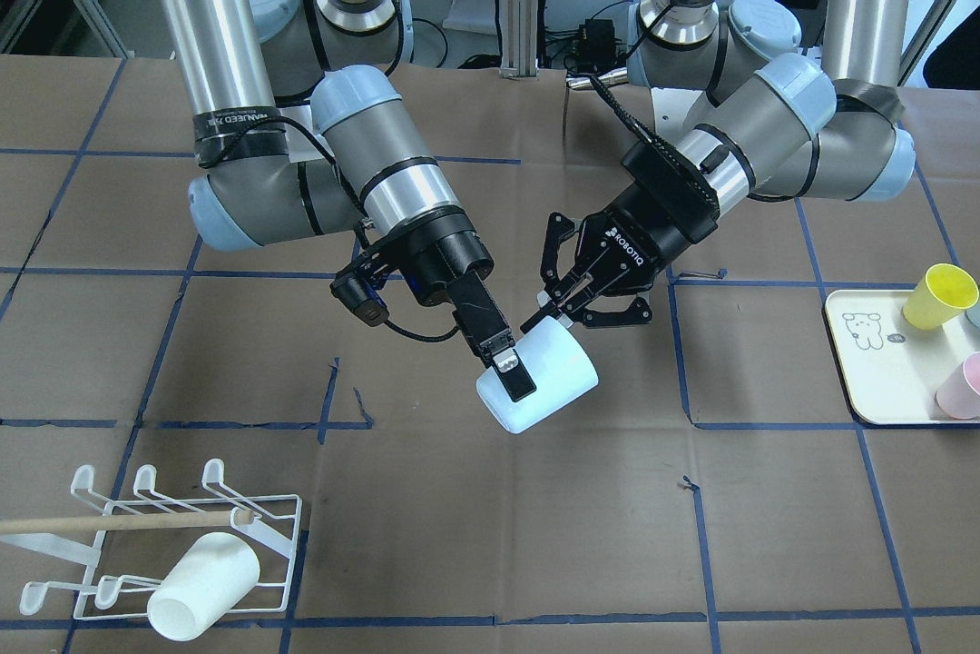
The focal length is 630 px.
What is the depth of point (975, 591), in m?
0.774
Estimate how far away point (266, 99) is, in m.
0.608
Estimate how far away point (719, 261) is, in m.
1.010
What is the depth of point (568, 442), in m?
0.846
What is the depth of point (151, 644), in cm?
69.8
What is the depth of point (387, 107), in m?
0.540
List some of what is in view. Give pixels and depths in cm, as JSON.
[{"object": "aluminium frame post", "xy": [518, 18], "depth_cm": 109.1}]
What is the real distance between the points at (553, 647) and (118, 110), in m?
1.134
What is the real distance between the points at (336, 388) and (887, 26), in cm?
77.2
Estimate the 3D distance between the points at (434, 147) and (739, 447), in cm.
70.6
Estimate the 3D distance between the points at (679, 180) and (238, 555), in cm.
56.4
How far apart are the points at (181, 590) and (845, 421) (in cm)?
80.6
